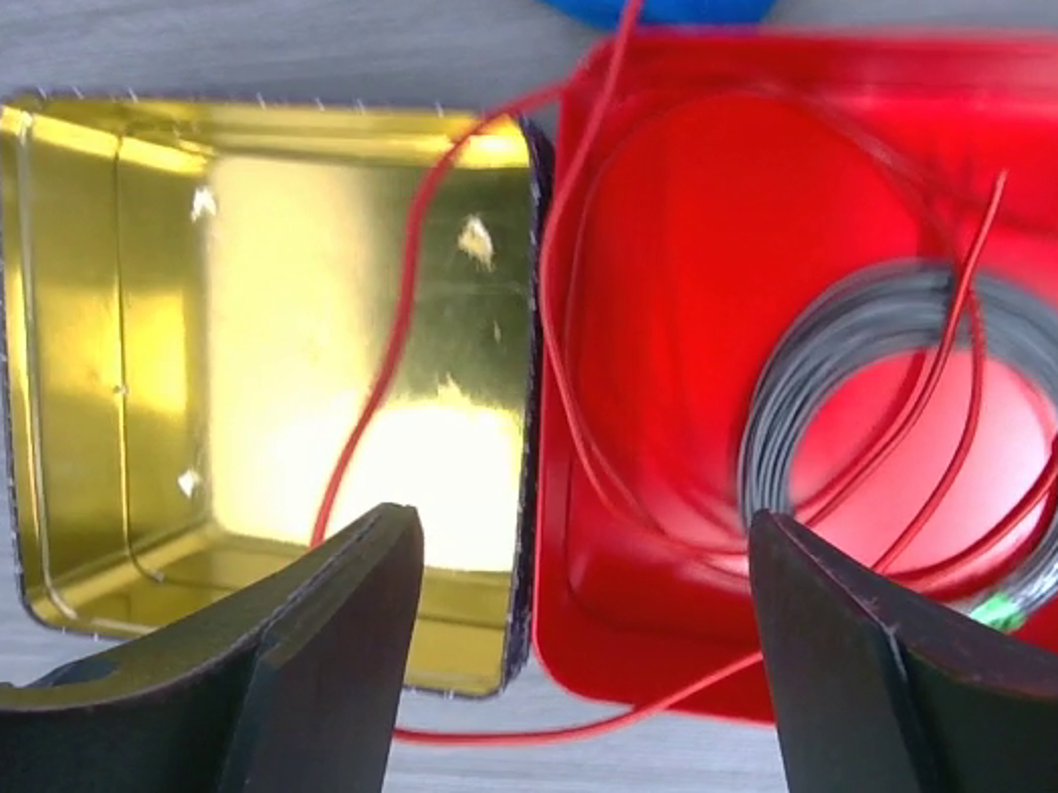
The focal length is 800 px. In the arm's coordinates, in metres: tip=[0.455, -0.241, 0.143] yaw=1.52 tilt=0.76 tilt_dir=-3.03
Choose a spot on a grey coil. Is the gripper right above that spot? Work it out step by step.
Grey coil: at (889, 309)
Spot straight below the gripper: (641, 436)
Offset right in the picture: about 0.078 m
Offset up in the picture: about 0.042 m
Picture right, in the arm's axes = (cos(yaw), sin(yaw)) = (cos(1.52), sin(1.52)) = (0.051, 0.999)
Picture up, in the arm's axes = (-sin(yaw), cos(yaw)) = (-0.999, 0.051)
Move = offset right * picture right + offset up * picture up = 0.078 * (0.051, 0.999) + 0.042 * (-0.999, 0.051) = (-0.038, 0.080) m
Goal = tip + move = (0.455, -0.241) + (-0.038, 0.080) = (0.417, -0.161) m
Length of the move = sqrt((-0.038)^2 + 0.080^2) = 0.089 m
Lined up (within 0.02 m)? 0.089 >= 0.02, so no
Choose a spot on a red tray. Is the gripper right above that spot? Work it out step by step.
Red tray: at (723, 204)
Spot straight below the gripper: (641, 436)
Offset right in the picture: about 0.026 m
Offset up in the picture: about 0.075 m
Picture right, in the arm's axes = (cos(yaw), sin(yaw)) = (cos(1.52), sin(1.52)) = (0.051, 0.999)
Picture up, in the arm's axes = (-sin(yaw), cos(yaw)) = (-0.999, 0.051)
Move = offset right * picture right + offset up * picture up = 0.026 * (0.051, 0.999) + 0.075 * (-0.999, 0.051) = (-0.074, 0.030) m
Goal = tip + move = (0.455, -0.241) + (-0.074, 0.030) = (0.381, -0.211) m
Length of the move = sqrt((-0.074)^2 + 0.030^2) = 0.080 m
Lined up (within 0.02 m)? 0.080 >= 0.02, so no
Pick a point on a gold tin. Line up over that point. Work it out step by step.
Gold tin: at (202, 249)
Spot straight below the gripper: (641, 436)
Offset right in the picture: about -0.157 m
Offset up in the picture: about 0.064 m
Picture right, in the arm's axes = (cos(yaw), sin(yaw)) = (cos(1.52), sin(1.52)) = (0.051, 0.999)
Picture up, in the arm's axes = (-sin(yaw), cos(yaw)) = (-0.999, 0.051)
Move = offset right * picture right + offset up * picture up = -0.157 * (0.051, 0.999) + 0.064 * (-0.999, 0.051) = (-0.072, -0.154) m
Goal = tip + move = (0.455, -0.241) + (-0.072, -0.154) = (0.383, -0.395) m
Length of the move = sqrt((-0.072)^2 + (-0.154)^2) = 0.170 m
Already lined up (within 0.02 m)? 0.170 >= 0.02, so no
